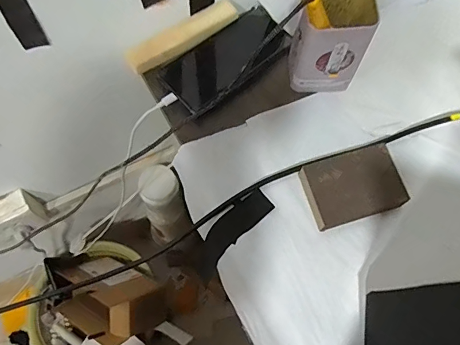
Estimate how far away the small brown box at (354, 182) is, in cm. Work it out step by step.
Edges: (307, 200), (397, 171)
Physical size ≈ 10.2 cm
Apparent size = √((397 − 307)² + (200 − 171)²) = 95 px
Focal length ≈ 420 px
Distance = focal length × physical size / apparent size = 420 × 10.2 / 95 = 45.1 cm
